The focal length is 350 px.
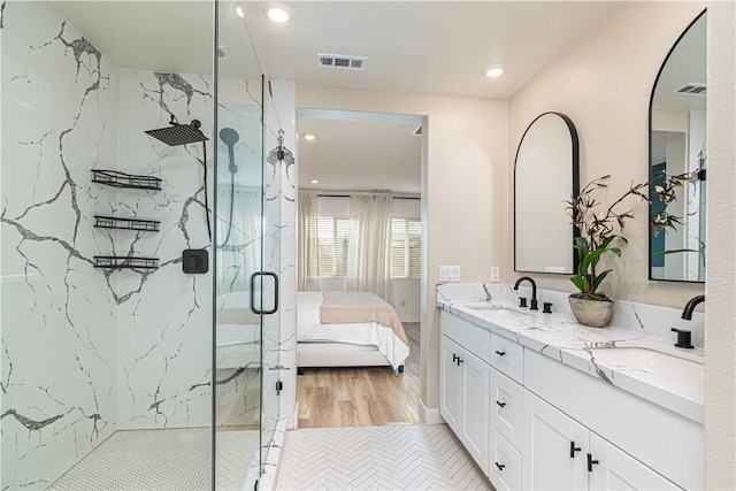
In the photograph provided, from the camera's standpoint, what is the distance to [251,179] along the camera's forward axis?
1741 mm

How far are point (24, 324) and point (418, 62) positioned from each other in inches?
95.6

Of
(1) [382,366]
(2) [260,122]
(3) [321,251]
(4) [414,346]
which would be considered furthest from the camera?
(3) [321,251]

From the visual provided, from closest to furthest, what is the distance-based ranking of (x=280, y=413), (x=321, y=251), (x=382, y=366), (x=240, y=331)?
(x=240, y=331) < (x=280, y=413) < (x=382, y=366) < (x=321, y=251)

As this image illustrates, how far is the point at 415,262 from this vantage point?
22.6 ft

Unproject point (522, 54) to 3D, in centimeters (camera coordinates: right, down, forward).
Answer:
(89, -110, 201)

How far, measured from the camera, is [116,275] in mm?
2219

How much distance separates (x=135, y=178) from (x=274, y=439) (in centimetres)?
183

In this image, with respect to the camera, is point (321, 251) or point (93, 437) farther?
point (321, 251)

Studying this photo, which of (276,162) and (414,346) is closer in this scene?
(276,162)

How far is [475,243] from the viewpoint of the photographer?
2.57 m

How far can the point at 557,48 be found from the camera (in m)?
1.95

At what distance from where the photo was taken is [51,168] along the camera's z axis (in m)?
1.75

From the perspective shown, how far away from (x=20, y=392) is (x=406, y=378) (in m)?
2.80

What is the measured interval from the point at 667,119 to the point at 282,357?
242 cm

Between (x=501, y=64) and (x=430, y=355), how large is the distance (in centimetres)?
197

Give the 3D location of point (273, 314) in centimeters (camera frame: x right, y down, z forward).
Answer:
(-61, 44, 225)

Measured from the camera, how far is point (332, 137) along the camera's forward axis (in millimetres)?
3762

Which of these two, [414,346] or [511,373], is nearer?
[511,373]

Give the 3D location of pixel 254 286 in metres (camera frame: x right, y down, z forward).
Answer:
(-0.58, 0.21, 1.79)

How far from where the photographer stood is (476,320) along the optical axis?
188 centimetres

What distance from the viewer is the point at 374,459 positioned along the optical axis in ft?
6.86

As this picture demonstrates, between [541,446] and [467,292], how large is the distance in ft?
4.14
